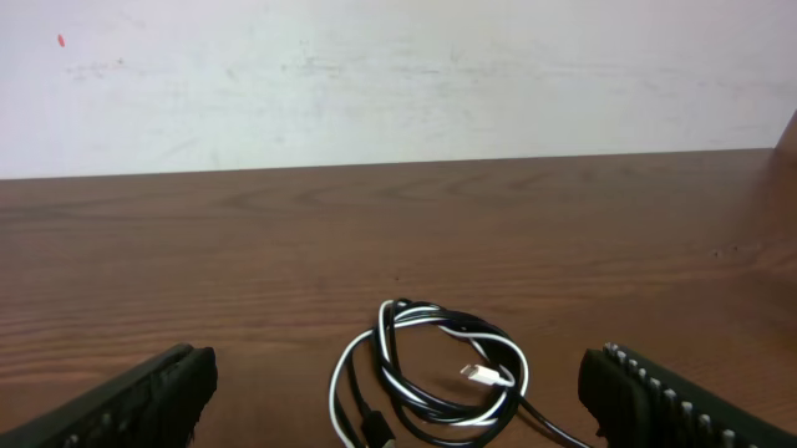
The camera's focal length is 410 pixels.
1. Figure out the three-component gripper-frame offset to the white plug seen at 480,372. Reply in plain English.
Seen from the gripper's frame, the fingertips reach the white plug seen at 480,372 by moving 0.058 m right, 0.153 m down and 0.145 m forward.
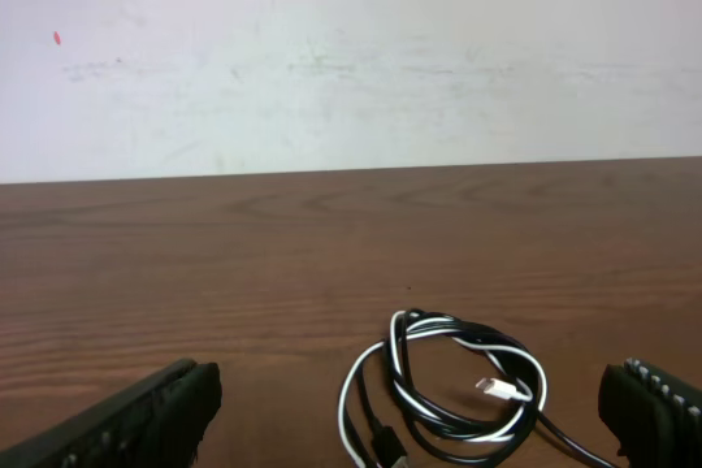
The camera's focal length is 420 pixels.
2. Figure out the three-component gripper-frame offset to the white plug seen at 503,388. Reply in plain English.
Seen from the gripper's frame, the fingertips reach the white plug seen at 503,388 by moving 0.062 m right, 0.150 m down and 0.143 m forward.
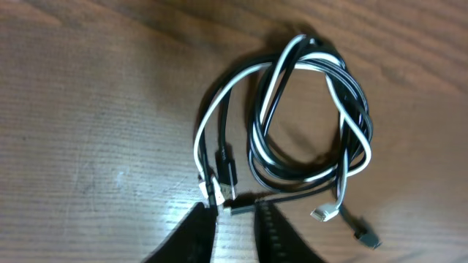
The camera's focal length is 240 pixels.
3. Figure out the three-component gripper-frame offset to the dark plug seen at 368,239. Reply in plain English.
Seen from the gripper's frame, the fingertips reach the dark plug seen at 368,239 by moving 0.134 m right, 0.127 m down and 0.093 m forward.
